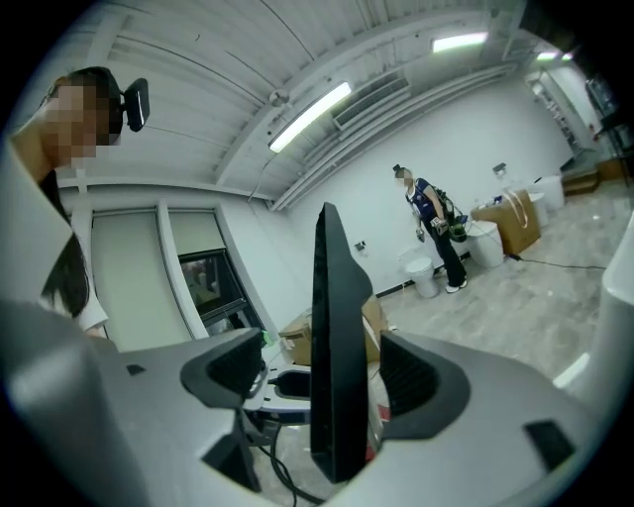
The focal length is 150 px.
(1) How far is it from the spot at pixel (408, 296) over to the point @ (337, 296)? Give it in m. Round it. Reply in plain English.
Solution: My estimate is 2.3 m.
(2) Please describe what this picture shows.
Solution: The picture is a fisheye view of an indoor room with pale walls and a grey floor, showing a gripper in the foreground, one person at the left edge, and another person standing near white containers and a cardboard box.
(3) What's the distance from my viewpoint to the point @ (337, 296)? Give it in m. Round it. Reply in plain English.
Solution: Roughly 0.1 m.
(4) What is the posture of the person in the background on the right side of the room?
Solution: The person is standing.
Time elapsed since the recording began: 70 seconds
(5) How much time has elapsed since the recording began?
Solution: The time elapsed since the recording began is 70 seconds.
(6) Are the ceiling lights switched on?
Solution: Yes, the ceiling lights are switched on.
